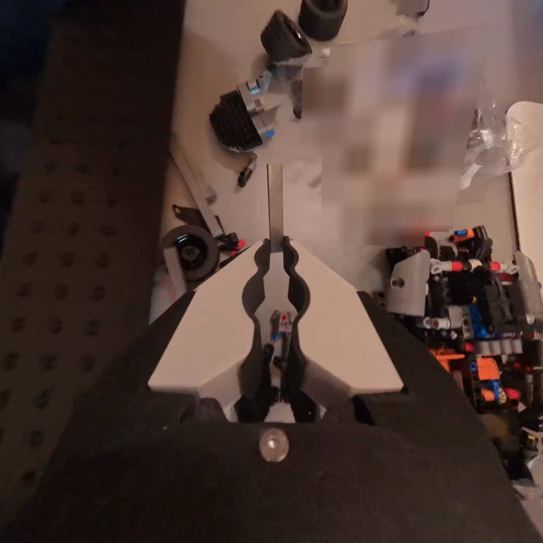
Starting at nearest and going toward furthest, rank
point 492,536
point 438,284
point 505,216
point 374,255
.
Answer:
point 492,536, point 438,284, point 374,255, point 505,216

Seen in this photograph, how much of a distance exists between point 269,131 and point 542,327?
0.816ft

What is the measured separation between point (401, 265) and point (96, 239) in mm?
212

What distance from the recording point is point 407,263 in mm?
179

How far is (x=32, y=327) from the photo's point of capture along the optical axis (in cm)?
16.8

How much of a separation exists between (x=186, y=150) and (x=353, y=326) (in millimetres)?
208

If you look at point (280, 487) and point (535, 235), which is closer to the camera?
point (280, 487)

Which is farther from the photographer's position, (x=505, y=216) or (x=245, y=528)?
(x=505, y=216)

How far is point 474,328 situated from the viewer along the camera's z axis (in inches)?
6.74

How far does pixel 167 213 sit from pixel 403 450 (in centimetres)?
21.0

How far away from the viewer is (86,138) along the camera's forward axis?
0.188 m

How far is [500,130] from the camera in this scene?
8.55 inches

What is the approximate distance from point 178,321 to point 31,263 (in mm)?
158

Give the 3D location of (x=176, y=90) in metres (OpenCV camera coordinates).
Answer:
(-0.083, -0.160, 0.225)

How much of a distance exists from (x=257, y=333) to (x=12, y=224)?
202 millimetres

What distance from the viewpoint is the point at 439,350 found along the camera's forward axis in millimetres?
192

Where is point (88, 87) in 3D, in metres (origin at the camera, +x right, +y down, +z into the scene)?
(-0.137, -0.139, 0.194)

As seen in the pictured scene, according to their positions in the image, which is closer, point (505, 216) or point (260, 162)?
point (260, 162)

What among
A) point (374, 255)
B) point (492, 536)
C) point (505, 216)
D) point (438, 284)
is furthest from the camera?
point (505, 216)

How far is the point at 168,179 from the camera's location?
0.700ft

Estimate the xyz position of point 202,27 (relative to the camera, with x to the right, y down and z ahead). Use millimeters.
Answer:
(-64, -230, 238)

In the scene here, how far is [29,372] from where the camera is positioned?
0.164 m

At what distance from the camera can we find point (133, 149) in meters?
0.190
